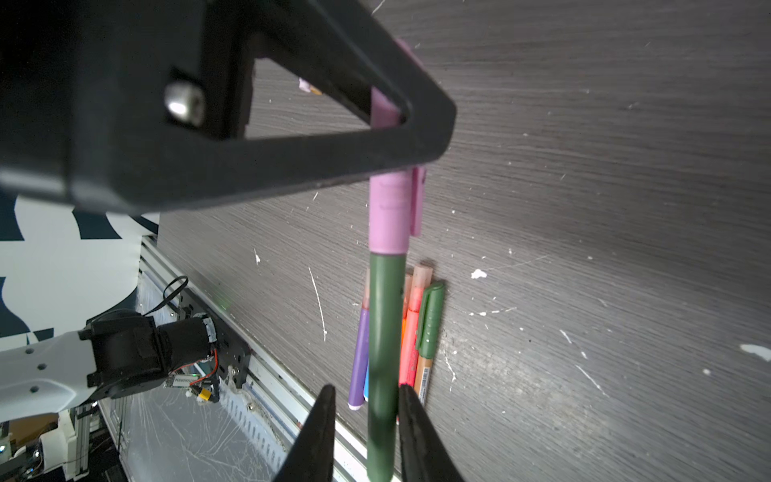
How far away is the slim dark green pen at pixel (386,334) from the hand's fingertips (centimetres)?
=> The gap is 3.1 cm.
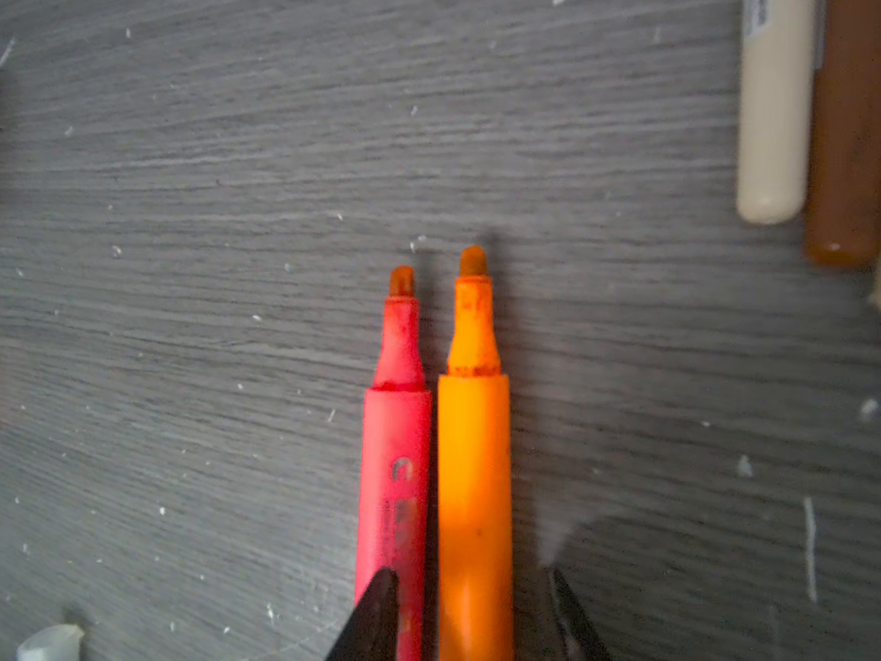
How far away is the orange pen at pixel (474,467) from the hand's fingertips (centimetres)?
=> The gap is 2.5 cm.
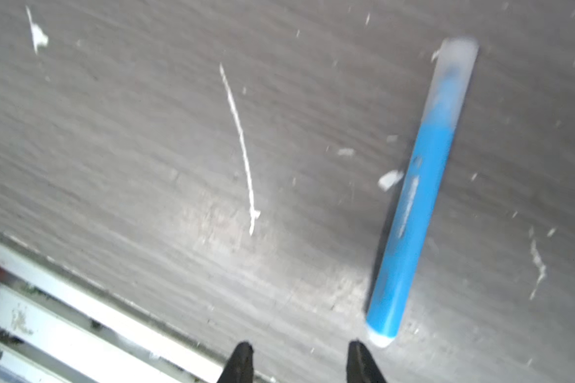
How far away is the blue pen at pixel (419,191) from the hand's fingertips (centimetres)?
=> The gap is 7.9 cm.
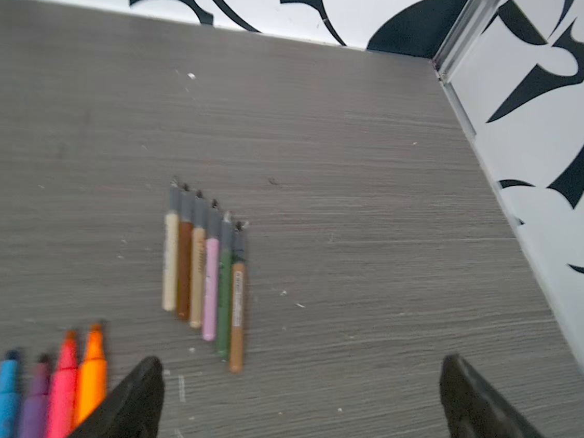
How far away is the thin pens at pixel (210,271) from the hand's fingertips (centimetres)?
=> The gap is 23.0 cm.
